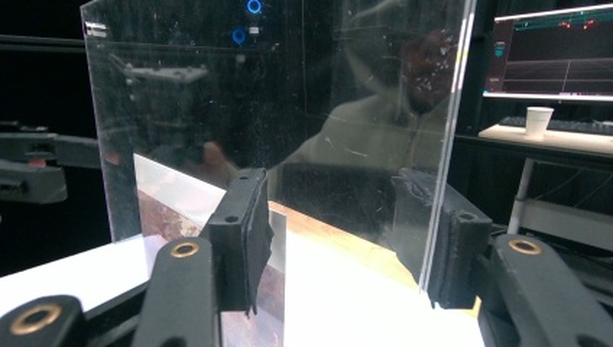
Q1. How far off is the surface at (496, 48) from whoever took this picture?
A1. Roughly 1.42 meters

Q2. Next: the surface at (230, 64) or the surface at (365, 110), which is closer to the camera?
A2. The surface at (365, 110)

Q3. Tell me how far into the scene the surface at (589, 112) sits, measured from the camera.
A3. Roughly 1.29 meters

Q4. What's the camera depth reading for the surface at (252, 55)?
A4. Roughly 0.11 meters

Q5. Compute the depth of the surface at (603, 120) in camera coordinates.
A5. Roughly 1.27 meters

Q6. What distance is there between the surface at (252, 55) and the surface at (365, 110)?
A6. Roughly 0.05 meters

